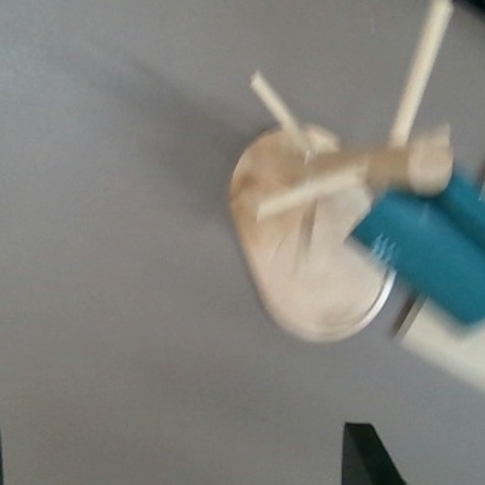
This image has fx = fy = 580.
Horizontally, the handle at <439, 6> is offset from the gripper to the right.
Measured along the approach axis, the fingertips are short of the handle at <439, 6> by 14.2 cm.
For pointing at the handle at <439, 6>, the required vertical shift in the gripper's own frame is up.
